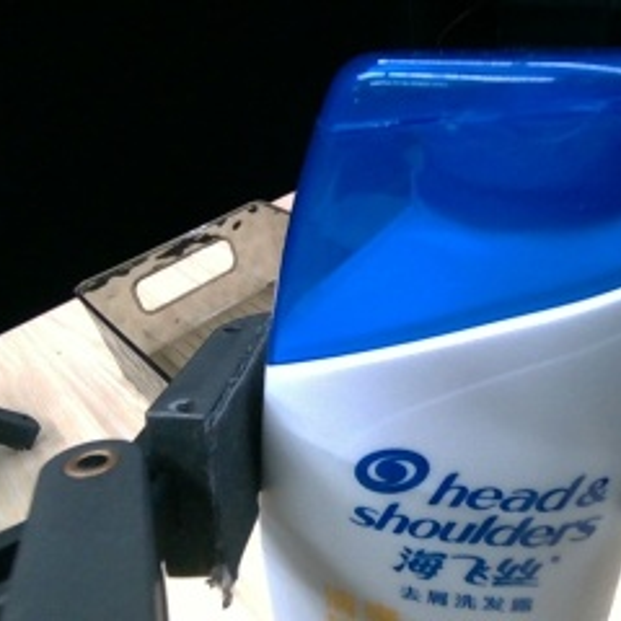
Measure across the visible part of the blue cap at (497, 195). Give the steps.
Actual size ≈ 2.8 cm
Endpoints: (495, 56), (500, 320)
Apparent size = √((500 - 495)² + (320 - 56)²) = 264 px
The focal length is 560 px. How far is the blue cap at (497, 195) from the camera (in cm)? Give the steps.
Depth = focal length × actual size / apparent size = 560 × 2.8 / 264 = 5.9 cm
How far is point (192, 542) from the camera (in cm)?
7.2
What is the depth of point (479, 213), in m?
0.060
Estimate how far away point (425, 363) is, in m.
0.064
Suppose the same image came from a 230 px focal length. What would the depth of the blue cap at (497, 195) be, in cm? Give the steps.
Depth = focal length × actual size / apparent size = 230 × 2.8 / 264 = 2.4 cm
